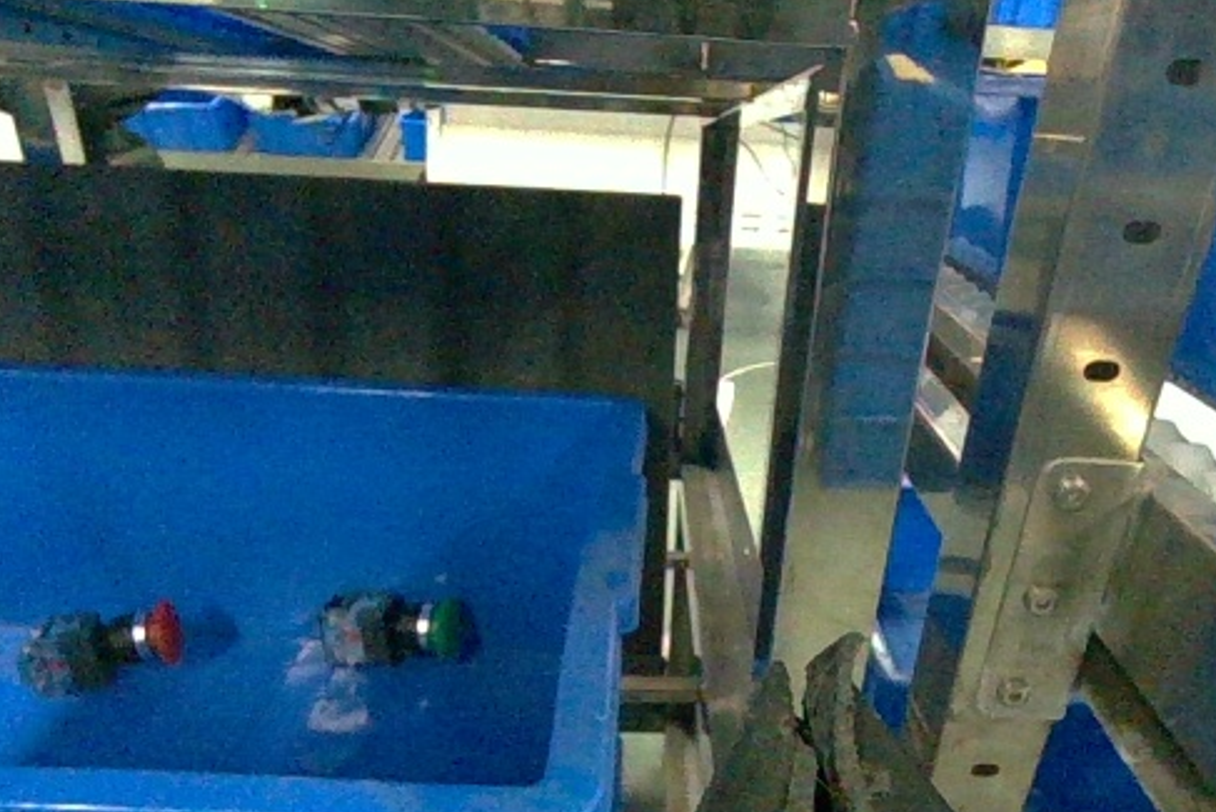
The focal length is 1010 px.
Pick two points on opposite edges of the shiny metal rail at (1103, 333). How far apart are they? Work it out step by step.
True size ≈ 6.1 cm
Edges: (1000, 303), (1170, 354)
Size in pixels = sqrt((1170 - 1000)^2 + (354 - 303)^2) = 177 px
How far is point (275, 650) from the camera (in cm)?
60.5
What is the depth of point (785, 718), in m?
0.09
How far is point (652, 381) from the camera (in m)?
0.59
